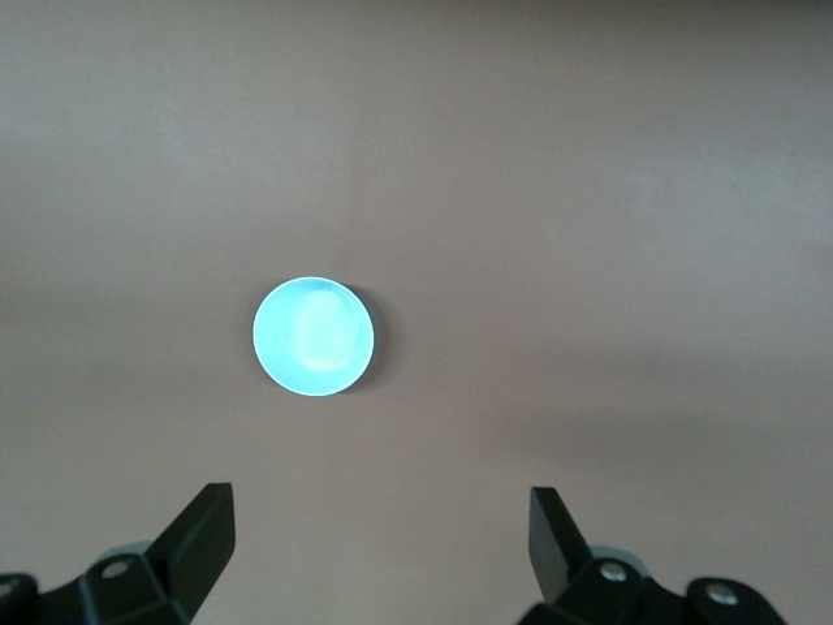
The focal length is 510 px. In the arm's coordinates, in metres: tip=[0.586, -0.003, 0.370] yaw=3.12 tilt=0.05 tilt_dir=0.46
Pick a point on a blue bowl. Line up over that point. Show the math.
Blue bowl: pixel (314, 326)
Going straight down, the gripper lands at: (421, 322)
Error right in the image ≈ -0.112 m
Error up in the image ≈ -0.003 m
Image right, in the arm's axes = (cos(yaw), sin(yaw)) = (cos(3.12), sin(3.12)) = (-1.000, 0.022)
Image up, in the arm's axes = (-sin(yaw), cos(yaw)) = (-0.022, -1.000)
Move = error right × image right + error up × image up = -0.112 × (-1.000, 0.022) + (-0.003) × (-0.022, -1.000) = (0.112, 0.001) m
Target = tip + move = (0.586, -0.003) + (0.112, 0.001) = (0.698, -0.002) m
Length of the move = √(0.112² + 0.001²) = 0.112 m
Lined up to begin with (within 0.02 m)? 0.112 ≥ 0.02, so no
